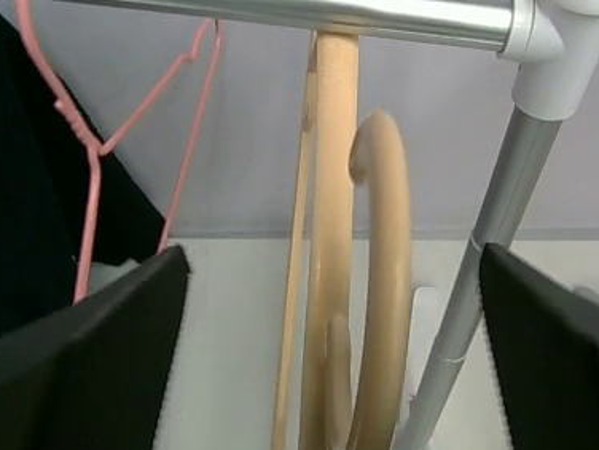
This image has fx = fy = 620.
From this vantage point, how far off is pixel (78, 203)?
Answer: It's about 58.4 cm away.
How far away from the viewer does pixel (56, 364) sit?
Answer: Pixel (56, 364) sits about 8.4 cm away.
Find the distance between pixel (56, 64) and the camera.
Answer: Approximately 56.4 cm.
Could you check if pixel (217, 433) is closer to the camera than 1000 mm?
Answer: Yes
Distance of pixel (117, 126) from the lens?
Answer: The depth is 62.7 cm.
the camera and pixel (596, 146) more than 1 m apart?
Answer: No
